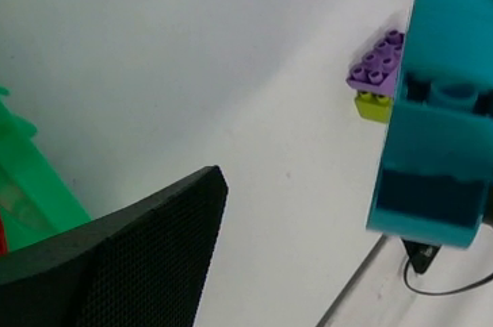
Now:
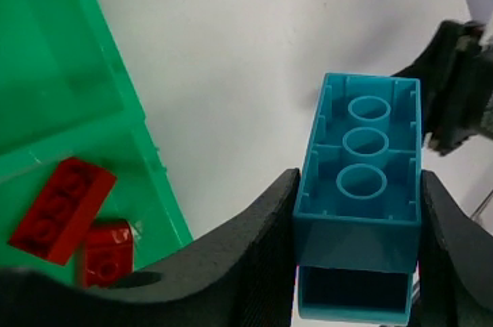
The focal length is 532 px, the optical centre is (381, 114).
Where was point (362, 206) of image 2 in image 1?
moved
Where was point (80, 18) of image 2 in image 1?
out of view
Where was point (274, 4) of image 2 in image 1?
out of view
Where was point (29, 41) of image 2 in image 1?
out of view
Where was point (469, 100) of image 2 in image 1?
out of view
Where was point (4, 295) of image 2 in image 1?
on the gripper
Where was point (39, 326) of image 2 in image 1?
on the gripper
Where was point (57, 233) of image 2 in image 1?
out of view
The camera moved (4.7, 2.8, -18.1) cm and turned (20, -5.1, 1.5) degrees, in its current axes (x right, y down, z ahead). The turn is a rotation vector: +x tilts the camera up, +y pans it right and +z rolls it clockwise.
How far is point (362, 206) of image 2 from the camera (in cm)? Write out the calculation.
Same point in image 1: it moved, so can't triangulate
Depth ≈ 12.8 cm
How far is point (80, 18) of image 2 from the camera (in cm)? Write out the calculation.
Same point in image 1: out of view, so can't triangulate
Depth ≈ 30.4 cm
